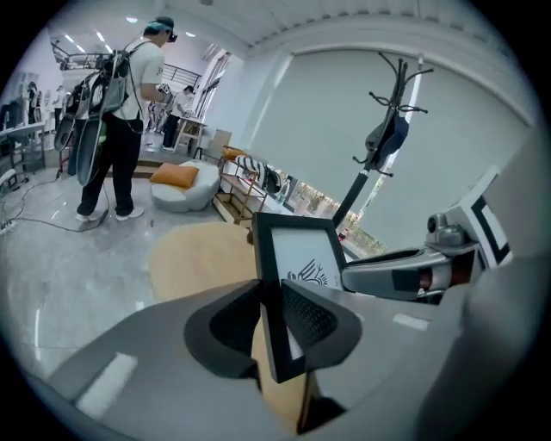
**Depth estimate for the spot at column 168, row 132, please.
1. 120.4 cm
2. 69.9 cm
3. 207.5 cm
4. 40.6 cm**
3

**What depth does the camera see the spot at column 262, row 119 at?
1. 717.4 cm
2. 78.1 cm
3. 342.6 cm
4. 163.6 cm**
4

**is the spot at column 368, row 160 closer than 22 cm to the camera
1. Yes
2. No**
2

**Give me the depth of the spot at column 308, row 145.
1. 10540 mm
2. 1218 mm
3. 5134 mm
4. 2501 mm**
2

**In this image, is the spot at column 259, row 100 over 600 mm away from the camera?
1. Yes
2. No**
1

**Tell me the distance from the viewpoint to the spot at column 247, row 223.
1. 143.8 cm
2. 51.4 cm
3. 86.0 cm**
1

